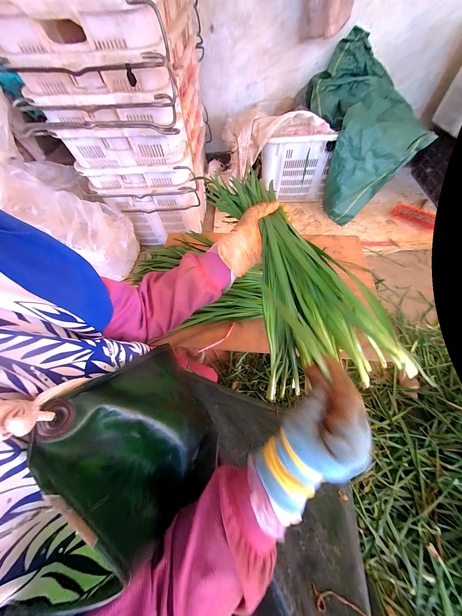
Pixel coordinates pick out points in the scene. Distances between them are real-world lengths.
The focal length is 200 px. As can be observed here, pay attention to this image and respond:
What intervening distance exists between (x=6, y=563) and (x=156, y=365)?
16.9cm

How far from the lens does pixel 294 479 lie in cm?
18.3

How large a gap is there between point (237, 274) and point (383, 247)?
104.4cm

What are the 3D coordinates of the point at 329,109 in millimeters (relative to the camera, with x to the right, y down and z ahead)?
(467, -941, 928)

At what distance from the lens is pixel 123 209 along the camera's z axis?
0.865 meters

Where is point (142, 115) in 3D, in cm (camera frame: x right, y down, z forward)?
(-26.3, -57.1, 58.0)

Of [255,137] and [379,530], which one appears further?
[255,137]

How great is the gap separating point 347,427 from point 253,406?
0.795ft

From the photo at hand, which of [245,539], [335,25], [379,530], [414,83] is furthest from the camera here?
[414,83]

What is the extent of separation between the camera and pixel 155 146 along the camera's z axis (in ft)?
2.176

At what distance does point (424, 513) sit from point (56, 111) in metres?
1.467

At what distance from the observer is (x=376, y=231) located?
1.031 metres

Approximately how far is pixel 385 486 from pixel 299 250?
693 mm

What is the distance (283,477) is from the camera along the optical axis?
0.188 meters

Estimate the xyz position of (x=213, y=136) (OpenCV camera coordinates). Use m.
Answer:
(-0.103, -1.009, 1.151)

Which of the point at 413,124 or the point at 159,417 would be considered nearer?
the point at 159,417

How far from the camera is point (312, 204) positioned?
1.165 m

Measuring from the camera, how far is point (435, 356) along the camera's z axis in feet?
2.297

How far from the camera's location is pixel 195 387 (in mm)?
375

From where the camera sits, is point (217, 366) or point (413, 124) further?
point (413, 124)

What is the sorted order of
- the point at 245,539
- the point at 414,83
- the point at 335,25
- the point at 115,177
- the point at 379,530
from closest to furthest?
the point at 245,539
the point at 379,530
the point at 115,177
the point at 335,25
the point at 414,83

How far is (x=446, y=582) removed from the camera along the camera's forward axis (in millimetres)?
442

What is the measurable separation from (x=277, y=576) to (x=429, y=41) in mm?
1851
